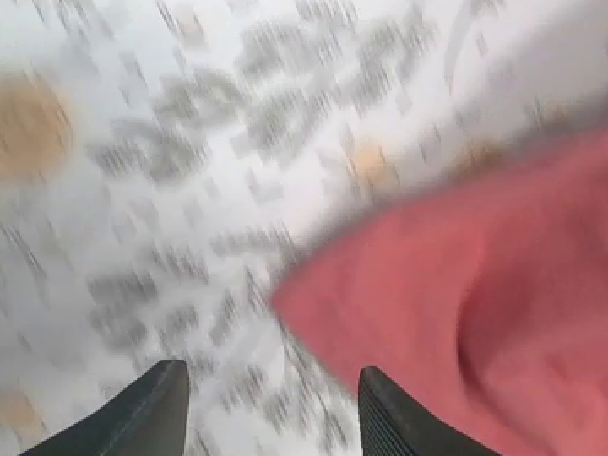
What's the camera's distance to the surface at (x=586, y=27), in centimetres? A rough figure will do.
Approximately 22 cm.
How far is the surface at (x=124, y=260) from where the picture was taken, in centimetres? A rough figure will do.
20 cm.
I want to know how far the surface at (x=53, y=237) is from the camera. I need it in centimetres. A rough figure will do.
The camera is 19 cm from the surface at (x=53, y=237).
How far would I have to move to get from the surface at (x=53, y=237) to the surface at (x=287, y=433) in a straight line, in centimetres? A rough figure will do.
Roughly 10 cm.
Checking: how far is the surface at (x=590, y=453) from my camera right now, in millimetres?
245 mm from the camera.
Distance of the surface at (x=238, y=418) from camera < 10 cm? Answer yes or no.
No.
